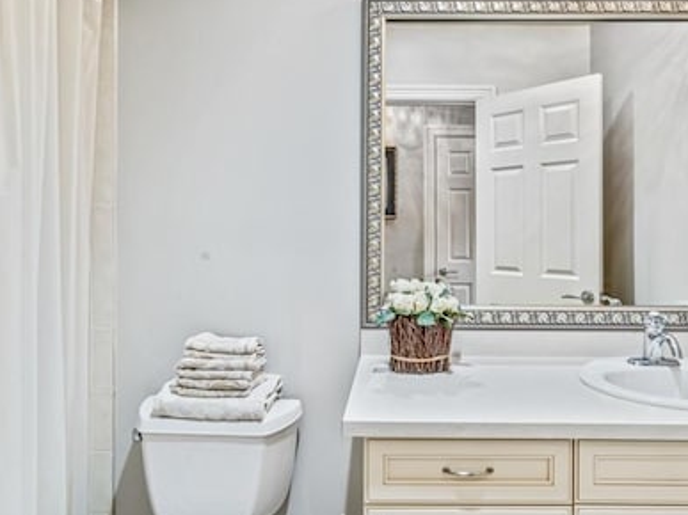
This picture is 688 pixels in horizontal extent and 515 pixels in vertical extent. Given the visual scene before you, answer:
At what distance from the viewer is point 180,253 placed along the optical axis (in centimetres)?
191

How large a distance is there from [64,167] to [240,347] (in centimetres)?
66

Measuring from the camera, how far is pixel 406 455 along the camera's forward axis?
129 cm

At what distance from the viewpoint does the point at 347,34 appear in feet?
5.98

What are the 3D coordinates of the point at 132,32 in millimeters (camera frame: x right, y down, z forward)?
(-646, -693, 1880)

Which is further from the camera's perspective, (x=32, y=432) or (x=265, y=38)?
(x=265, y=38)

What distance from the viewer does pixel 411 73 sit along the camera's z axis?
70.8 inches

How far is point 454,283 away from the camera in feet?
5.97

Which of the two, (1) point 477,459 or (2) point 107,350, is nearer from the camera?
(1) point 477,459

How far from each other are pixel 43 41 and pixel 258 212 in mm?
714

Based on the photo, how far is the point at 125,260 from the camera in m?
1.93

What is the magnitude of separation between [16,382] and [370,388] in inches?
31.1

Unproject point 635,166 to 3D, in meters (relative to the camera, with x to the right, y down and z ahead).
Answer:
(0.88, -0.28, 1.75)

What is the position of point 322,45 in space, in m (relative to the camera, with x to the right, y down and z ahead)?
(-0.06, -0.65, 1.83)

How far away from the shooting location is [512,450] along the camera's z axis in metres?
1.27

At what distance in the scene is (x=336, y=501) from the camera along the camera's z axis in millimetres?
1914

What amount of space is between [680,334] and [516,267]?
536 mm

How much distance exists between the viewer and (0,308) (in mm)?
1379

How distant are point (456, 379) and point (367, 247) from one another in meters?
0.48

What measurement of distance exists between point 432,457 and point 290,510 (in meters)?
0.81
